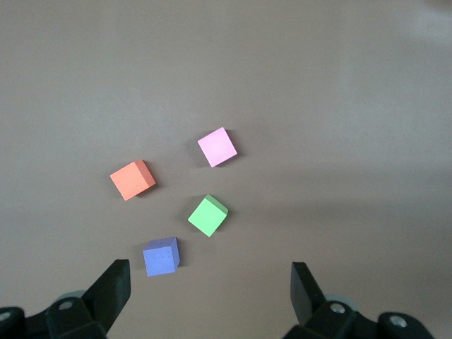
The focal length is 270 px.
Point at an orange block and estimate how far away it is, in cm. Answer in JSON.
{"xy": [132, 179], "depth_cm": 57.0}
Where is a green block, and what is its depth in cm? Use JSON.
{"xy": [209, 215], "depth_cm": 57.8}
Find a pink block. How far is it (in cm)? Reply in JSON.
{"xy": [217, 146], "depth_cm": 55.9}
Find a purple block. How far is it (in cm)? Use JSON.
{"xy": [160, 253], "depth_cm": 58.7}
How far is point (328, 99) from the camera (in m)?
0.61
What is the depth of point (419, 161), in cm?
62.7
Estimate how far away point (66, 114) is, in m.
0.61
